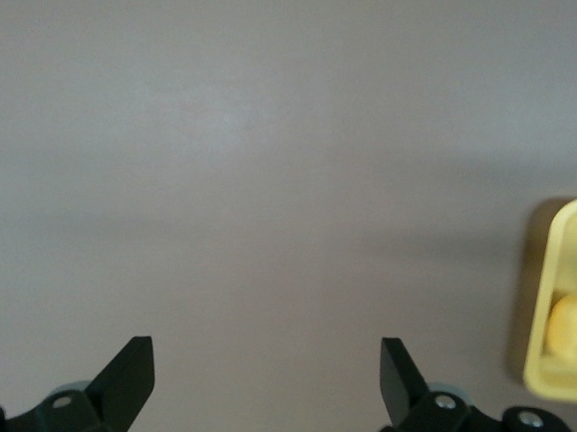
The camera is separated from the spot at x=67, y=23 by 53cm.
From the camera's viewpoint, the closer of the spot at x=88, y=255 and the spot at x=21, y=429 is the spot at x=21, y=429.
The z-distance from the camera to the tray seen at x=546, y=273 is 47cm.
